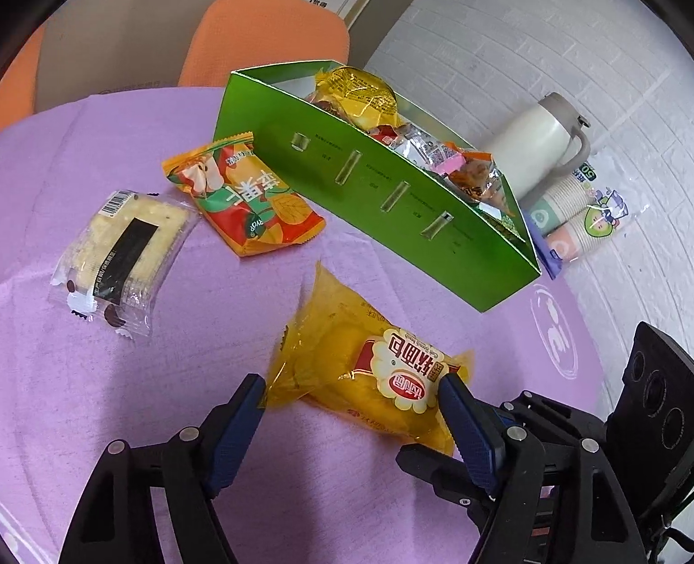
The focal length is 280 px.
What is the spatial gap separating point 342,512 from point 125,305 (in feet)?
0.459

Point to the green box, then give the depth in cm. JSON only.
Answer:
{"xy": [397, 220], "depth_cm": 19.6}

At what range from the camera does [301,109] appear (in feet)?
0.501

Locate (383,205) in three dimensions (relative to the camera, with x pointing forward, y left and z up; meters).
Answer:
(0.189, -0.025, 0.054)

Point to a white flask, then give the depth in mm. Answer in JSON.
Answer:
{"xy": [541, 142], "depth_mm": 367}

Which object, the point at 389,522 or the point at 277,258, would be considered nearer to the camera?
the point at 389,522

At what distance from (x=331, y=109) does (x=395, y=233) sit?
0.110 meters

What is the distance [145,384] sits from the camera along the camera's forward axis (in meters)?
0.093

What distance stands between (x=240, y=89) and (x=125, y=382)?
18.8 cm

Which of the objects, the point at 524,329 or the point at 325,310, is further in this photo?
the point at 524,329

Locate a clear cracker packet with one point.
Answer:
(123, 253)

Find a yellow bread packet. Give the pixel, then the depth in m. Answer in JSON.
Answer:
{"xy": [351, 370], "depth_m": 0.099}

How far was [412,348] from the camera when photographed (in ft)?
0.362

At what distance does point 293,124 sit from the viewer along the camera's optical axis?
0.162m

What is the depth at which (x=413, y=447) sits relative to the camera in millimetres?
106

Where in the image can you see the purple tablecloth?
(102, 415)

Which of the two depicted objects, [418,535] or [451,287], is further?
[451,287]

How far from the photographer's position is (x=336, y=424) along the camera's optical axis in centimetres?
12.5

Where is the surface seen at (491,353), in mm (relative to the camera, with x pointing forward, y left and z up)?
(212, -124, -59)

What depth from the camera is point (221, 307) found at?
0.131m

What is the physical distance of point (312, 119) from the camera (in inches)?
6.17

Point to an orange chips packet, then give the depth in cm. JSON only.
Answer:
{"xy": [246, 203], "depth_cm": 14.9}

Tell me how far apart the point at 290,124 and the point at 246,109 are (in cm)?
3.7
